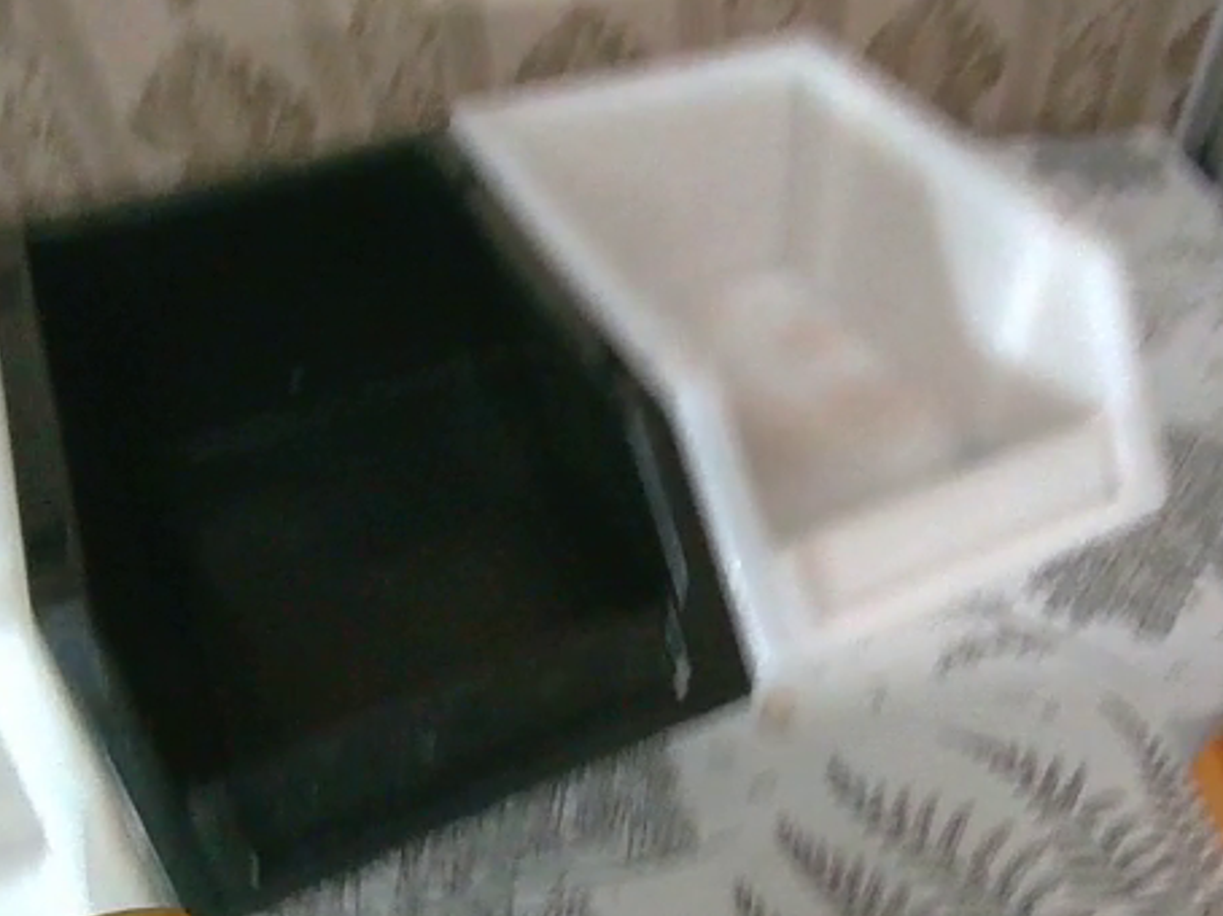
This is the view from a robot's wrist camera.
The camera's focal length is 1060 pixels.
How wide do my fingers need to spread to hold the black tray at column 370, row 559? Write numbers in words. twelve centimetres
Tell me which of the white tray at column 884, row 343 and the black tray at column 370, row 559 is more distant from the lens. the white tray
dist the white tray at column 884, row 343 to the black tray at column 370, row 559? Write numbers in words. eighteen centimetres
